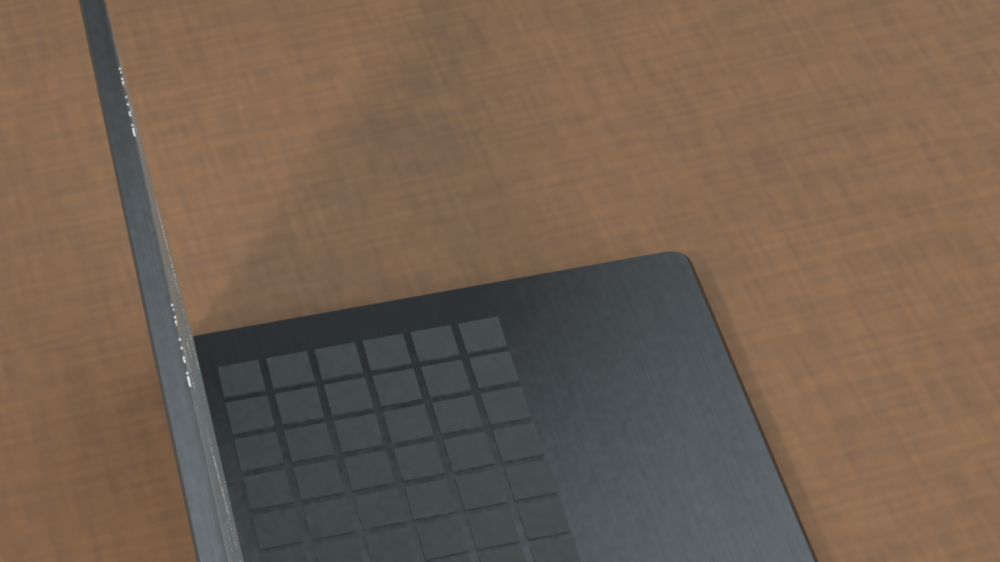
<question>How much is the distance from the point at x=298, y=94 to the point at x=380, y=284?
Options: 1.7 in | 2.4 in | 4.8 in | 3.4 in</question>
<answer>4.8 in</answer>
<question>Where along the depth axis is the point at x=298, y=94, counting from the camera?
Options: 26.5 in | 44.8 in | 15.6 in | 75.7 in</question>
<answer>44.8 in</answer>
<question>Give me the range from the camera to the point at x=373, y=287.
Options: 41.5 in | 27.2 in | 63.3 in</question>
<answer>41.5 in</answer>
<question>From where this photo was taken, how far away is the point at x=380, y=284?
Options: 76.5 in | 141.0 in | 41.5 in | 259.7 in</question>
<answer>41.5 in</answer>
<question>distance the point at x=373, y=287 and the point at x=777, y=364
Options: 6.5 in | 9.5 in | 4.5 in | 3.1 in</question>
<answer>6.5 in</answer>
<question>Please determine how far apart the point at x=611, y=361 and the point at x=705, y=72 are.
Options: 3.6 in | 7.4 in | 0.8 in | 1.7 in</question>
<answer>7.4 in</answer>
